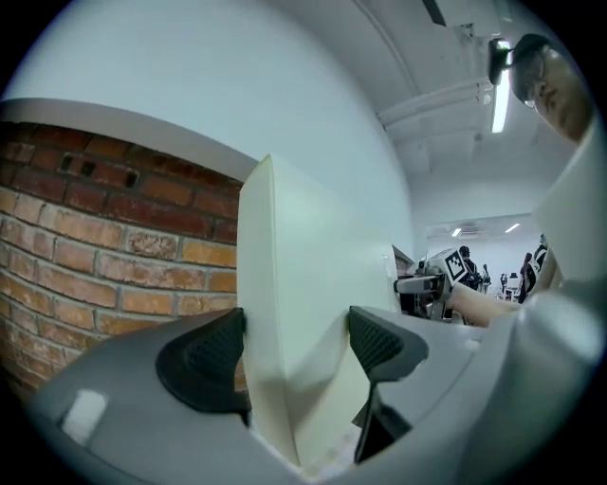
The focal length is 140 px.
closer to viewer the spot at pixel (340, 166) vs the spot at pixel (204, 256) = spot at pixel (204, 256)
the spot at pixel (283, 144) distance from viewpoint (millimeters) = 264
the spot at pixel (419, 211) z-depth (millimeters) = 2292
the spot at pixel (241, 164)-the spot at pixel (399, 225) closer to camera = spot at pixel (241, 164)
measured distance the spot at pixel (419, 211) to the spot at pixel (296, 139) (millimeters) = 3074
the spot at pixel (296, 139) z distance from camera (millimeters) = 290
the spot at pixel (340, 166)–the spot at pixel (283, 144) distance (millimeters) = 226
